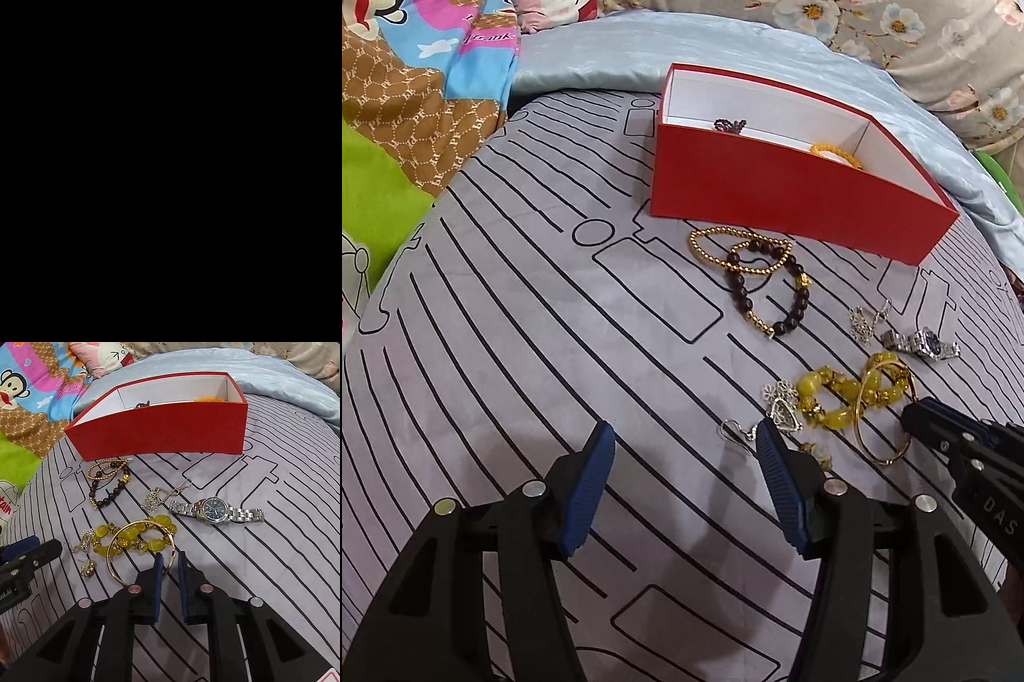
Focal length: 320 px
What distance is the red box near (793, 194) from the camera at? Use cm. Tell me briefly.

That's 17.5 cm.

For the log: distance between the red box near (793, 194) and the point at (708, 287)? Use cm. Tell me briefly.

8.1 cm

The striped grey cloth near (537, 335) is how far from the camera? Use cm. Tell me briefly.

About 14.7 cm.

